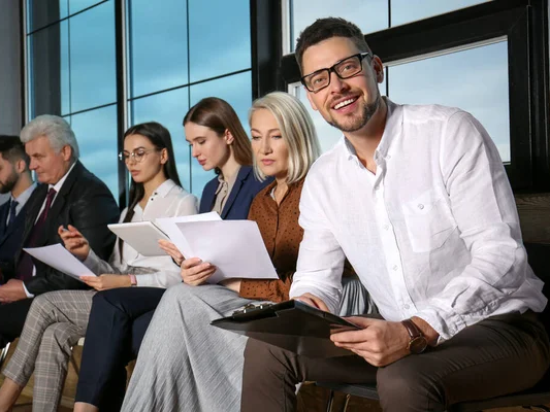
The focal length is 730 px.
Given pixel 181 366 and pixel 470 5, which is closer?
pixel 181 366

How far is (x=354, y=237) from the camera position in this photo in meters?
1.75

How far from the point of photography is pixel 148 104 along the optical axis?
4.24m

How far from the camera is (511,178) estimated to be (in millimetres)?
2420

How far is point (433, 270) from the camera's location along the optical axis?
5.34 ft

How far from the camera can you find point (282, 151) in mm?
2403

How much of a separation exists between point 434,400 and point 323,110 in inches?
29.2

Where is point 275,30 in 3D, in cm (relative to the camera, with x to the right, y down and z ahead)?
(0, -82, 338)

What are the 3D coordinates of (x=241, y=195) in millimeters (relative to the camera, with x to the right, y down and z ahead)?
(-122, -40, 2680)

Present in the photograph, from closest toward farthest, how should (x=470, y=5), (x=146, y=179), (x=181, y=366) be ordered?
(x=181, y=366)
(x=470, y=5)
(x=146, y=179)

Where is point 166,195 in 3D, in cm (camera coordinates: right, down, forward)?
(-46, -5, 310)

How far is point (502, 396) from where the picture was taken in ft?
4.81

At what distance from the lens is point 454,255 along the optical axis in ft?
5.31

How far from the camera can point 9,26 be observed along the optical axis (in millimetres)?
5230

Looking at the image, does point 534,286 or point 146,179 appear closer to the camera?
point 534,286

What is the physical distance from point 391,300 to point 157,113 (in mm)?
2743

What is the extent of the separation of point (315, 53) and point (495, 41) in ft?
3.31

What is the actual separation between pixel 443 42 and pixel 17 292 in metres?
2.02

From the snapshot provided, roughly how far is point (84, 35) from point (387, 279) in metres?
3.64

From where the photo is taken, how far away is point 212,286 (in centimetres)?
227

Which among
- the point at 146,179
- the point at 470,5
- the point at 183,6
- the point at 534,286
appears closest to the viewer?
the point at 534,286

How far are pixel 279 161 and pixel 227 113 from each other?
0.56 metres

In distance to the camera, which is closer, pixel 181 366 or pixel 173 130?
pixel 181 366
